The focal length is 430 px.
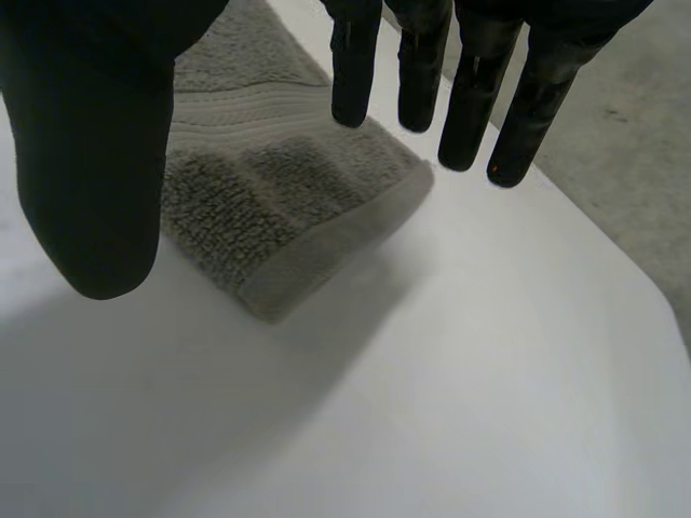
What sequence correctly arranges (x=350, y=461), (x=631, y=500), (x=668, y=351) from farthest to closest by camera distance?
(x=668, y=351)
(x=631, y=500)
(x=350, y=461)

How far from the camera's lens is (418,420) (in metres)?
0.165

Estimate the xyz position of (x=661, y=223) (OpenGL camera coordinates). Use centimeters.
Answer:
(41.9, 4.1, -55.2)

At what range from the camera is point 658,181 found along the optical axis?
537mm

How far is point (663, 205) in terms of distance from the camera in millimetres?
544

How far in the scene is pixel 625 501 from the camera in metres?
0.213

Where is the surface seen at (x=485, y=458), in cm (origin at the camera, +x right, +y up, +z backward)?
(5.8, -8.2, -17.1)

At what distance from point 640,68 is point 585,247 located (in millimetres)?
224

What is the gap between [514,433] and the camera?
0.618 feet

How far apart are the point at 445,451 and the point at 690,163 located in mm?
557

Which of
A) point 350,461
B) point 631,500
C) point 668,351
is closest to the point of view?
point 350,461

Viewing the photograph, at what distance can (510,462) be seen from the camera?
0.582ft

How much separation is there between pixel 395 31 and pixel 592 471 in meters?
0.592

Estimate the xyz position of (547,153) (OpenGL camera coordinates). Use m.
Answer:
(0.286, 0.141, -0.587)

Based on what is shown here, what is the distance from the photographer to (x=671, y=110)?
506mm

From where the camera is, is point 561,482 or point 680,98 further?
point 680,98

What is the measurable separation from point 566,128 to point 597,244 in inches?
6.30

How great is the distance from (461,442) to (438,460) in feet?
0.049

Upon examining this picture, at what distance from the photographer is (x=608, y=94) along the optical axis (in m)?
0.529

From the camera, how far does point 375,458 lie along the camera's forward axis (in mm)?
146

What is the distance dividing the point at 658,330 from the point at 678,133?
0.248 meters

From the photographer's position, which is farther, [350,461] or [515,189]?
[515,189]
